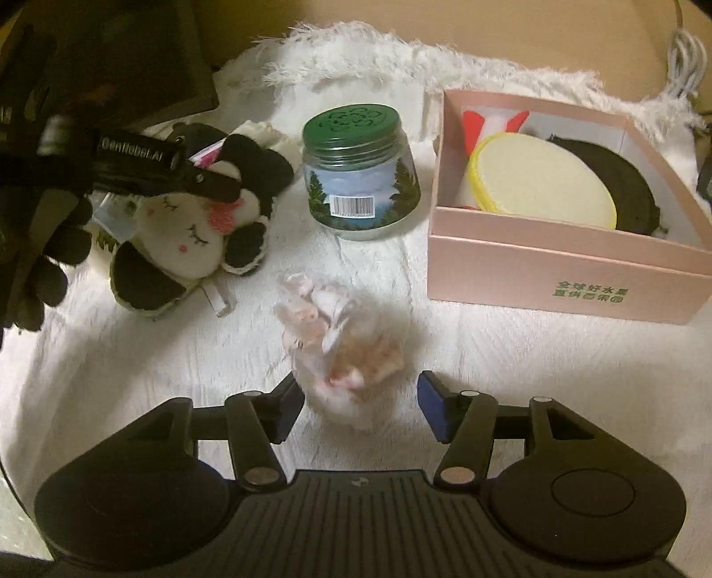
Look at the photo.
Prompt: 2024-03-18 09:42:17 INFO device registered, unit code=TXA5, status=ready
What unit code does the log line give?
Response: The unit code in the log line is TXA5.

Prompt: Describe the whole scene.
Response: A black gripper faces a crumpled, pale pink and white item on a white cloth. Behind it are a jar with a green lid and a pink box holding a few things, including a round pale item with a yellow rim. On the left, a black robot hand is by a black-and-white plush toy with a sleepy face.

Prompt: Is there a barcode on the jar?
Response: Yes, there is.

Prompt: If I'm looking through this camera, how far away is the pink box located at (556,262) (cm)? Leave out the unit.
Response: 14.1

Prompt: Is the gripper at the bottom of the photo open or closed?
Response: It is open.

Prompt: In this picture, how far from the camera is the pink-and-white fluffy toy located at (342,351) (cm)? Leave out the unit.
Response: 12.3

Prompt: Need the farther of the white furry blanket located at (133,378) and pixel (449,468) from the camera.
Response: white furry blanket located at (133,378)

